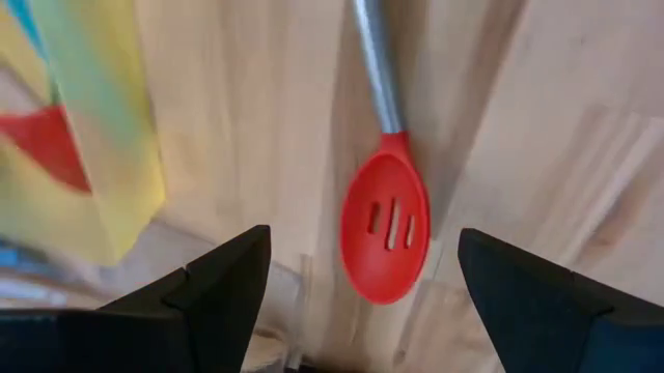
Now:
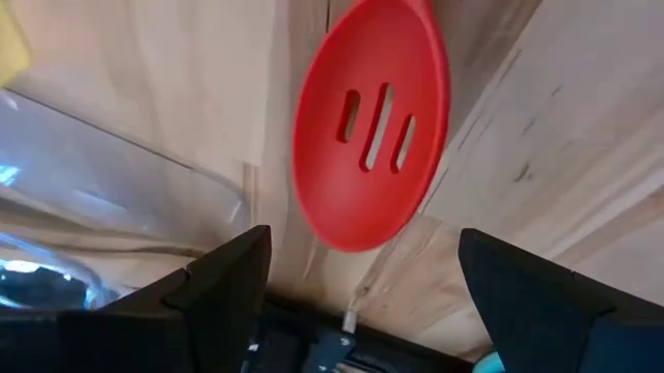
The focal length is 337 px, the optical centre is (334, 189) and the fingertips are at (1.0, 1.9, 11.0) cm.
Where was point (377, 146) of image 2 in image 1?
[393, 235]
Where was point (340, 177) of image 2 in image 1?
[372, 254]
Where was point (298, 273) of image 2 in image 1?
[343, 342]
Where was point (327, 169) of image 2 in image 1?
[364, 252]
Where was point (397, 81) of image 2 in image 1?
[400, 195]
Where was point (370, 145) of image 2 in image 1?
[389, 234]
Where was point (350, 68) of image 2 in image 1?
[372, 190]
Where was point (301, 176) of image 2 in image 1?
[346, 253]
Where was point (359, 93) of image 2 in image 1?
[379, 203]
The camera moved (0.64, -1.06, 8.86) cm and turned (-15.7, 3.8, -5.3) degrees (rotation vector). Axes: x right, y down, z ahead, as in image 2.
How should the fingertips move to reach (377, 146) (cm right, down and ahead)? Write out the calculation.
Match in image 1: (393, 235)
Lens distortion: small
Without the rotation = (393, 235) rotated by (15.7, -3.8, 5.3) degrees = (370, 146)
Disparity in x = 370 - 377 = -7 px, too small to triangulate
Depth by eye ≈ 14.2 cm
Right of the camera = (x - centre x) × depth / focal length = (377 - 334) × 14.2 / 337 = 1.8 cm
Down from the camera = (y - centre y) × depth / focal length = (146 - 189) × 14.2 / 337 = -1.8 cm
From the fingertips = (right, down, depth) - fingertips = (1.8, -1.8, 14.2) - (1.0, 1.9, 11.0) = (0.8, -3.7, 3.2) cm
Would the fingertips close on that exact spot? no
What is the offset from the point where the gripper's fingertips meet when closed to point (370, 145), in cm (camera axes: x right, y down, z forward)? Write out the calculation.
Match in image 1: (389, 234)
Lens distortion: small
Without the rotation = (389, 234) rotated by (15.7, -3.8, 5.3) degrees = (366, 145)
Disparity in x = 366 - 370 = -4 px, too small to triangulate
Depth by eye ≈ 13.9 cm
Right of the camera = (x - centre x) × depth / focal length = (370 - 334) × 13.9 / 337 = 1.5 cm
Down from the camera = (y - centre y) × depth / focal length = (145 - 189) × 13.9 / 337 = -1.8 cm
From the fingertips = (right, down, depth) - fingertips = (1.5, -1.8, 13.9) - (1.0, 1.9, 11.0) = (0.5, -3.7, 2.9) cm
Would the fingertips close on that exact spot? no
